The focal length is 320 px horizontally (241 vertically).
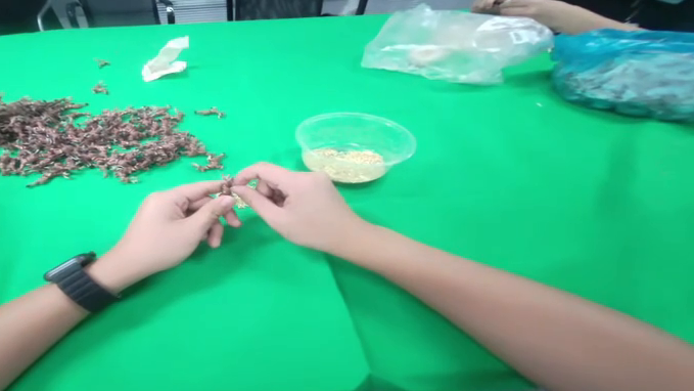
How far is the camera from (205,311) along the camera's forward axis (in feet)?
0.860

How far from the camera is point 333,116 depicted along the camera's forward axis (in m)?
0.424

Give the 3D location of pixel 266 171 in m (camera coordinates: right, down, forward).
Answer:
(-0.069, -0.028, 0.284)

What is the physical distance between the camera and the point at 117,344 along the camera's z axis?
222mm

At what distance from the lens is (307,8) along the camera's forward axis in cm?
144.5

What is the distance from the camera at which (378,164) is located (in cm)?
46.1

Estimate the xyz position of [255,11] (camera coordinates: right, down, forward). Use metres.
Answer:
(-0.389, -1.118, 1.366)

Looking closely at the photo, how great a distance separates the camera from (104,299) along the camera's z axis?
22.0cm

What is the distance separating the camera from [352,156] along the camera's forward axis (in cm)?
47.2

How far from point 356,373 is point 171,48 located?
2.438ft

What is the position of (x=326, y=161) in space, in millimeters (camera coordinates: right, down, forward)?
(-27, -61, 449)

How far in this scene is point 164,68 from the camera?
59.1 centimetres

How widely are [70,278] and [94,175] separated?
8.91 inches

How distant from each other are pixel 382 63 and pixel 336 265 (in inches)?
23.58

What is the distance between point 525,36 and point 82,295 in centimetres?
80.7

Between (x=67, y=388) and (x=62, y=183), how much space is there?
29.1 centimetres

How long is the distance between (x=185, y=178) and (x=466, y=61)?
0.610m

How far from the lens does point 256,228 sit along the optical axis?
337 mm
